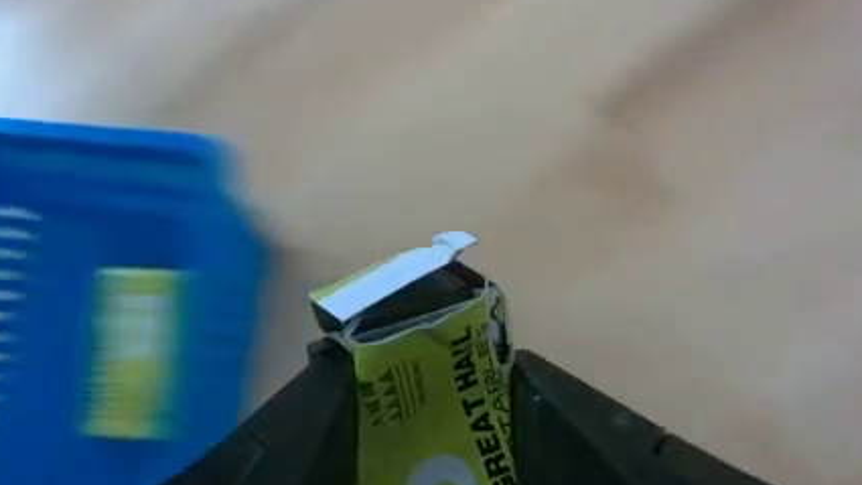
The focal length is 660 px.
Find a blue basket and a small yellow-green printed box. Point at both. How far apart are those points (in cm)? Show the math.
Blue basket: pixel (23, 208), depth ≈ 21.8 cm
Small yellow-green printed box: pixel (134, 366), depth ≈ 20.0 cm
Gap in the image plane ≈ 6.7 cm
Depth gap = 21.8 - 20.0 = 1.8 cm
Total distance = √(gap in the image plane² + depth gap²) = √(6.7² + 1.8²) = 6.9 cm
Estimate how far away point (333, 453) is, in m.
0.08
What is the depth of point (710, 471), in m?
0.07
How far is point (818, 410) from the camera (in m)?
0.17
